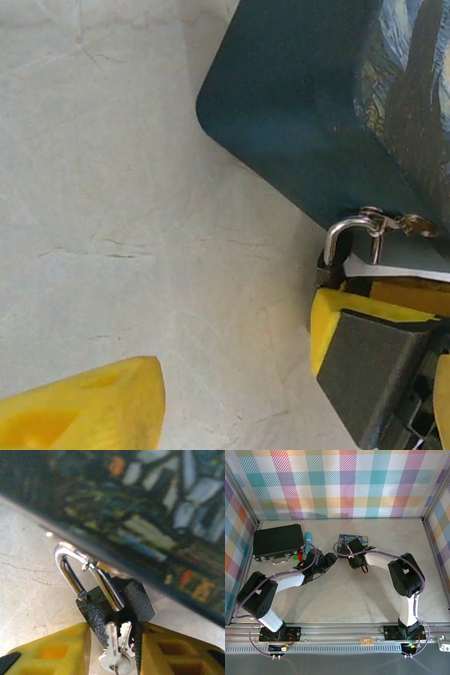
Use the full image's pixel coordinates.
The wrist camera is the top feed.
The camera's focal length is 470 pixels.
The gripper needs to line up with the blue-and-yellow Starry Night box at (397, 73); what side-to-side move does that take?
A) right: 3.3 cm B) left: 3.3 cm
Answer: A
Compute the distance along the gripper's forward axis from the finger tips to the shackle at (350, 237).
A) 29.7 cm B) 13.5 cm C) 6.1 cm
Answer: B
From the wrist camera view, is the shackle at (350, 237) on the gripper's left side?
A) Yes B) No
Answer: B
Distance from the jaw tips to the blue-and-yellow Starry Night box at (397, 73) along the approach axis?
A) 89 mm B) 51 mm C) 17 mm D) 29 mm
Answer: A
